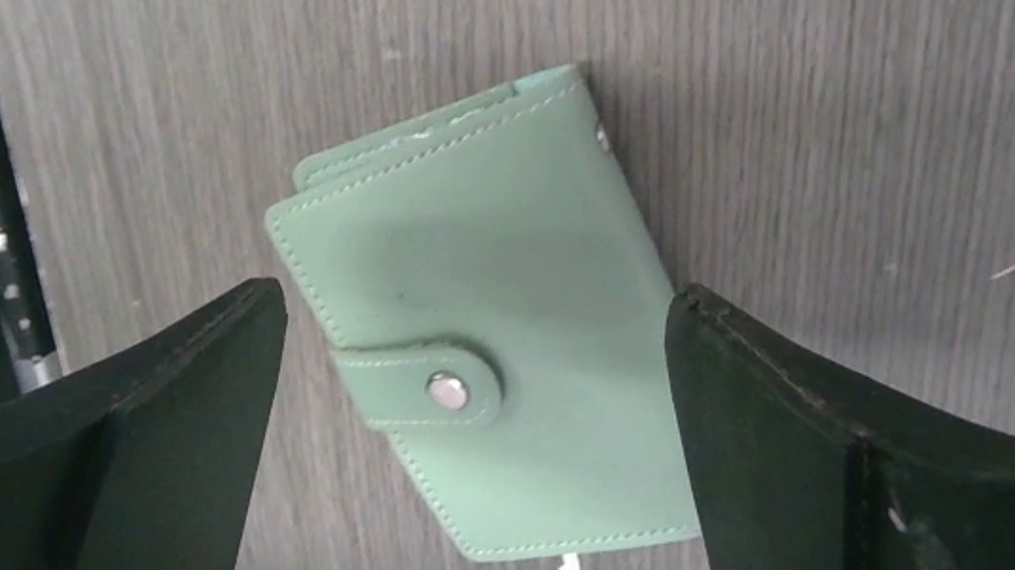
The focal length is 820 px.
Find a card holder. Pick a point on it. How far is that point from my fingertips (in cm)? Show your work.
Where the fingertips would meet: pixel (467, 301), depth ≈ 14.9 cm
Card holder: pixel (457, 230), depth ≈ 17.0 cm
Forward = object depth - fingertip depth = 17.0 - 14.9 = 2.1 cm
Right of the fingertips ≈ -0.3 cm
Down from the fingertips ≈ -1.2 cm
Distance = sqrt(forward^2 + right^2 + down^2) = sqrt(2.1^2 + (-0.3)^2 + (-1.2)^2) = 2.4 cm
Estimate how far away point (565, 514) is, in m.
0.191
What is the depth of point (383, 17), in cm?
17.6
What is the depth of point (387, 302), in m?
0.180
